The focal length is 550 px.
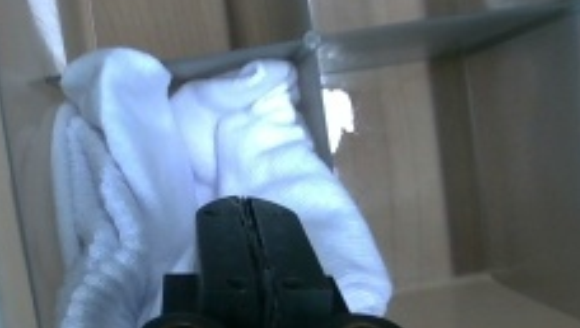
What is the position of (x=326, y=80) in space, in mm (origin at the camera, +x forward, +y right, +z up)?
(176, 10, 25)

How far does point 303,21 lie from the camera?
0.567 feet

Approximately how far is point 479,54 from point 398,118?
28 millimetres

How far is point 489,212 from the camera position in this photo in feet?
0.60

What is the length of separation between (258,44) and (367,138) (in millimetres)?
44

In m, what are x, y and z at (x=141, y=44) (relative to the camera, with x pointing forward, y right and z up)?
(0.166, -0.045, 0.036)

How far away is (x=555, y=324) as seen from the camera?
0.479 feet

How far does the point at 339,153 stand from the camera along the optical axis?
17.7 centimetres

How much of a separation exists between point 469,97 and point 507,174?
0.03 metres

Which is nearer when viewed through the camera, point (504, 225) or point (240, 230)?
point (240, 230)

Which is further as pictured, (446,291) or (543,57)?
(446,291)

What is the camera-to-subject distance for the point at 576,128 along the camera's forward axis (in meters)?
0.14

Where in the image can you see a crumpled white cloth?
(133, 197)

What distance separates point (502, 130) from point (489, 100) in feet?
0.03

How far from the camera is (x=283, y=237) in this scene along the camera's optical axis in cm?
9.2

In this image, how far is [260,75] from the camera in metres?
0.12

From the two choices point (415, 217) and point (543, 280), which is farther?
point (415, 217)

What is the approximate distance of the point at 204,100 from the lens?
0.386 feet
